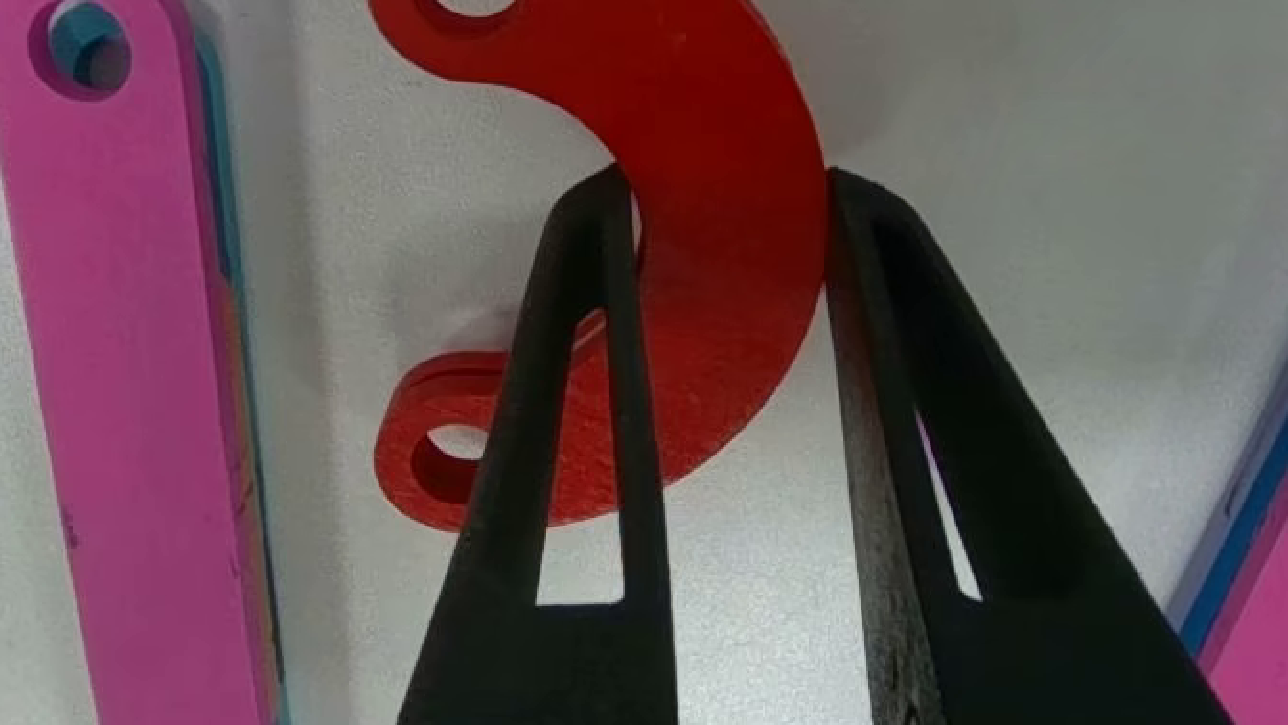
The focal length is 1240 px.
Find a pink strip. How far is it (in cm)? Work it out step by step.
Location: (129, 426)
Edges: (50, 459), (251, 425)
Size in the image = √((251 − 50)² + (459 − 425)²) = 204 px
True size ≈ 2.2 cm
Depth = focal length × true size / size in the image = 1240 × 2.2 / 204 = 13.4 cm
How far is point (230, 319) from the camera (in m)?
0.131
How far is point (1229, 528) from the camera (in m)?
0.146
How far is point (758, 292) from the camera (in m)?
0.123
